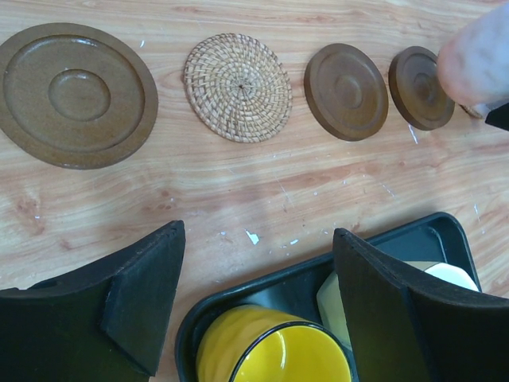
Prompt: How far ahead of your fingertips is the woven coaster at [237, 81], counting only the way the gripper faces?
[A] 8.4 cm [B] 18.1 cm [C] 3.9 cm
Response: B

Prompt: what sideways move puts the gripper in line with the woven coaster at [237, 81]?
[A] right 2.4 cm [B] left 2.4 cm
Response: B

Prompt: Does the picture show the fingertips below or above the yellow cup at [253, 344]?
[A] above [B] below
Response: A

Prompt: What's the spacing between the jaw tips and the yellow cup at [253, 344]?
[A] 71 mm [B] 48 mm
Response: A

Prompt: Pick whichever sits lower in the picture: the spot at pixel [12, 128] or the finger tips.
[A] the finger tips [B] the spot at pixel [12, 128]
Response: A

